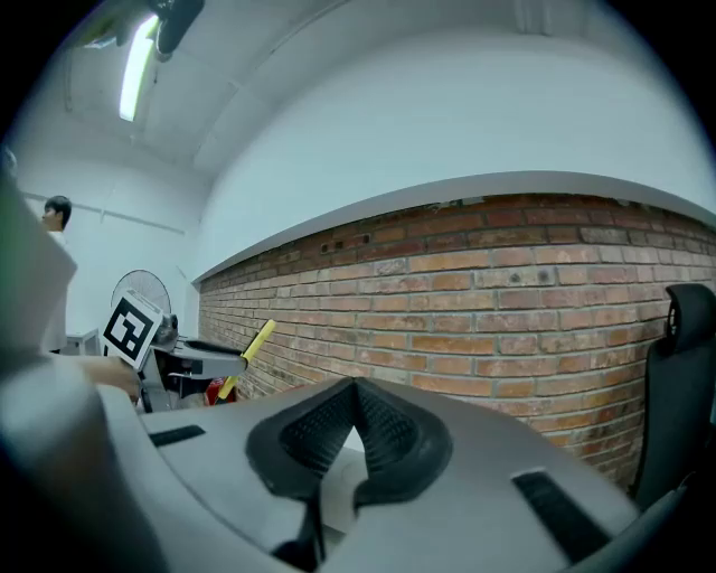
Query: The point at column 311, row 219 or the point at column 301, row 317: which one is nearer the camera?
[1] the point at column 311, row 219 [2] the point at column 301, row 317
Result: [1]
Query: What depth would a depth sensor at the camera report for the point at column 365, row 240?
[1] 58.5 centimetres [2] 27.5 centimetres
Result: [1]
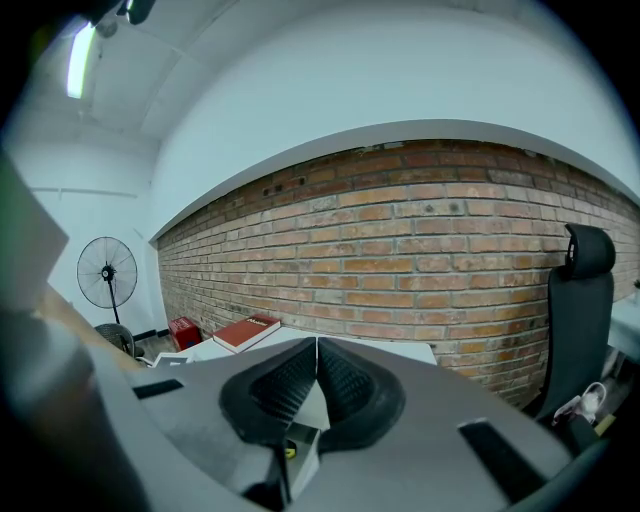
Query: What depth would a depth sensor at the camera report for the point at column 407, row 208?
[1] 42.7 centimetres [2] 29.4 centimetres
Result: [1]
